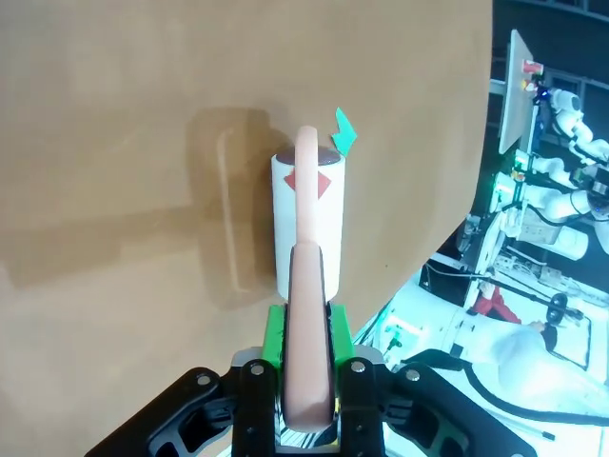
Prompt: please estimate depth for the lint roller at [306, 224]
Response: The lint roller at [306, 224] appears at a camera distance of 0.178 m.

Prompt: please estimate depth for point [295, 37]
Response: Point [295, 37] appears at a camera distance of 0.202 m.

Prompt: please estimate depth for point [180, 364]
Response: Point [180, 364] appears at a camera distance of 0.212 m.

